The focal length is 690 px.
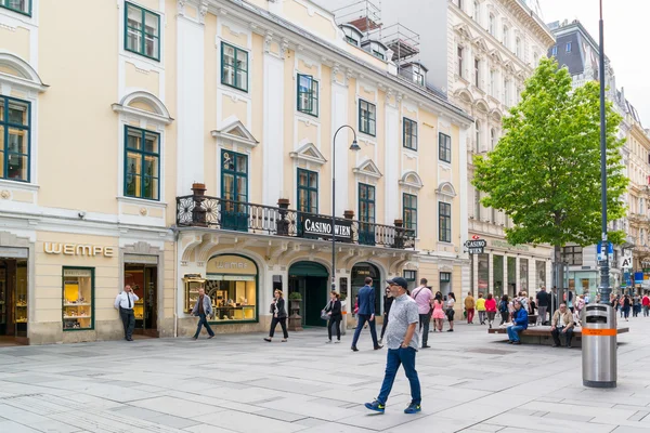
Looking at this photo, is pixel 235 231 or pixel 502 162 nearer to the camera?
pixel 235 231

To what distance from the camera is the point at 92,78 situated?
19312 millimetres

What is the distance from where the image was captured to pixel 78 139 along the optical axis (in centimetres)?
1884

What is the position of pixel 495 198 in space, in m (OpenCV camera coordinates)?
(7.27, -0.76, 29.36)

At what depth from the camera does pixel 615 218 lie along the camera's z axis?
2884 centimetres

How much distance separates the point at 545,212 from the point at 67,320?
734 inches

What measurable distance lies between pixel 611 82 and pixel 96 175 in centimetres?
6999

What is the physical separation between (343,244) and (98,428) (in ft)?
63.8

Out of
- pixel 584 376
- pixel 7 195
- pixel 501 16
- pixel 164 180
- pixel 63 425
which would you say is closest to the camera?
pixel 63 425

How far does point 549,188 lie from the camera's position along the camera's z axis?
2792 cm

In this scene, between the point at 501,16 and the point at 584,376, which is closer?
the point at 584,376

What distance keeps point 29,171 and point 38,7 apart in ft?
14.3

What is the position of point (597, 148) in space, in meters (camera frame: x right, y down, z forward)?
(10.80, -2.68, 27.31)

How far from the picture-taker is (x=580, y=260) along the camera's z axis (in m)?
60.5

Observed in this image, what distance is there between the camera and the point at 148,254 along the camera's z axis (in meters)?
20.6

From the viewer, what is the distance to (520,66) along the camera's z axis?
155 feet

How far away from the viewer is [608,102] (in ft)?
89.1

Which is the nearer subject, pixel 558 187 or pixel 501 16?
pixel 558 187

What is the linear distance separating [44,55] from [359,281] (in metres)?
16.3

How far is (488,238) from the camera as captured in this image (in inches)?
1608

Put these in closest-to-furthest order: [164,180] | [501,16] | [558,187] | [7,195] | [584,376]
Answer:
[584,376] < [7,195] < [164,180] < [558,187] < [501,16]

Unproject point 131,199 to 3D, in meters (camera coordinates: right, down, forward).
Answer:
(-5.65, -0.49, 20.12)

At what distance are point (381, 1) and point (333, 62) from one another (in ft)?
52.6
